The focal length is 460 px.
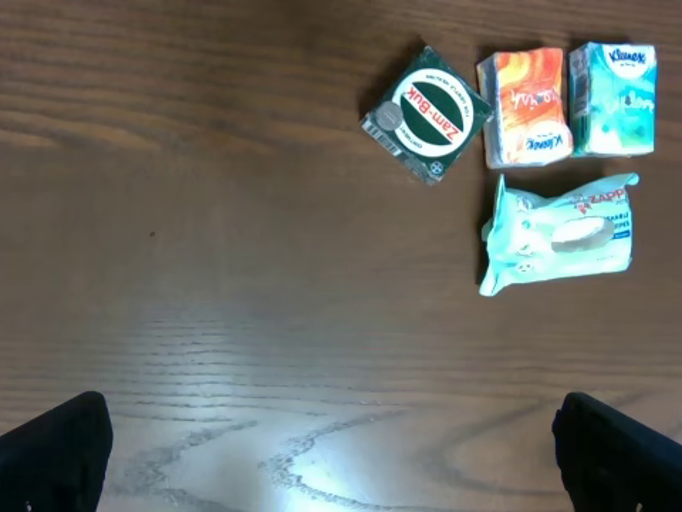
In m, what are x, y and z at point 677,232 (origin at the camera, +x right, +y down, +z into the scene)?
(0.263, -0.018, 0.365)

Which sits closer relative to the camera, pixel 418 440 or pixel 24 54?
pixel 24 54

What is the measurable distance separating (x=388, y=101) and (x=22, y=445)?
0.875 ft

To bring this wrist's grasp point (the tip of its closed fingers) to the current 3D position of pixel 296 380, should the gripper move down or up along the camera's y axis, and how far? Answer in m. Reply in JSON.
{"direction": "down", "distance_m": 0.052}

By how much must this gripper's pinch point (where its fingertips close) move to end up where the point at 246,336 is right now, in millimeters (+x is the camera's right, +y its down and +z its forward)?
(-60, 20, 215)

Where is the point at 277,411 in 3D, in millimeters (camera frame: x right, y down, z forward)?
(-44, 107, 316)

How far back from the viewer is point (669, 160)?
36.0 cm

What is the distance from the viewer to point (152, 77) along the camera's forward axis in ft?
0.950

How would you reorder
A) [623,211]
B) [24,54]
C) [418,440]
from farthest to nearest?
[418,440] → [623,211] → [24,54]

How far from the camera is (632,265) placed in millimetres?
360

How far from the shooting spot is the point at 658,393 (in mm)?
371

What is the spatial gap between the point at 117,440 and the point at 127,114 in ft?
0.695

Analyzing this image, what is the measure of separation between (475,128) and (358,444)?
0.231 meters

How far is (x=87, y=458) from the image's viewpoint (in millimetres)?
89

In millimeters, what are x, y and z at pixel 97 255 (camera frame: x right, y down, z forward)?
(-156, 0, 290)

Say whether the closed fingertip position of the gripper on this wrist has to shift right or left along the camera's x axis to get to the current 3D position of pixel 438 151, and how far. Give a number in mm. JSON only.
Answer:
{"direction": "right", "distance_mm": 66}

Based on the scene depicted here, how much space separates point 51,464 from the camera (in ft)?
0.257

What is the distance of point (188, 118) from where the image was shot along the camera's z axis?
0.295 metres

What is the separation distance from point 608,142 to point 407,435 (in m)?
0.248

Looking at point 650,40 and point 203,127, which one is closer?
point 203,127

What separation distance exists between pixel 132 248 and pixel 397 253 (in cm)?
17.6

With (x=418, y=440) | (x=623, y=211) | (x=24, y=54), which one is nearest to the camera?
(x=24, y=54)

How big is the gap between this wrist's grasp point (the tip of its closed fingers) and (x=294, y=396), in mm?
233

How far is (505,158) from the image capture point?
307mm

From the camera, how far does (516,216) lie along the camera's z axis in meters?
0.301

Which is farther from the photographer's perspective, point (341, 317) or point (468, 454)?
point (468, 454)

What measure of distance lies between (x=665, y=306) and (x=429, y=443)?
21.6 centimetres
